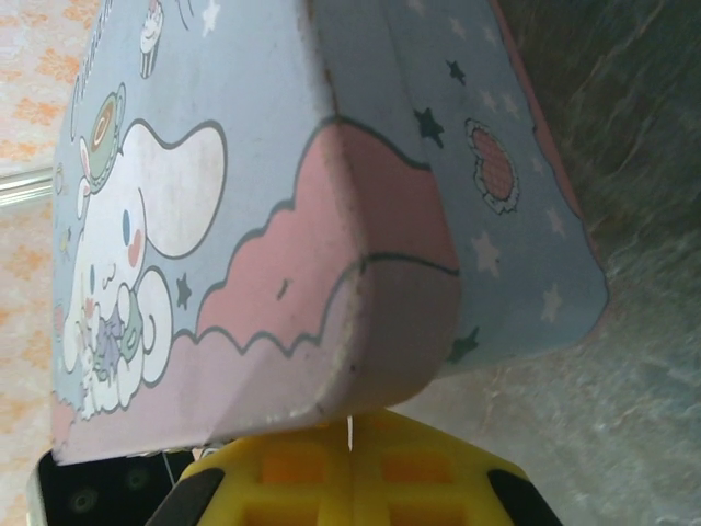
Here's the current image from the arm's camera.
Operator: What's the depth to the key at (351,429)?
Robot: 76 mm
Operator: What's the depth to the point at (643,300)?
Robot: 102 mm
Operator: What's the depth to the point at (170,480)?
Robot: 170 mm
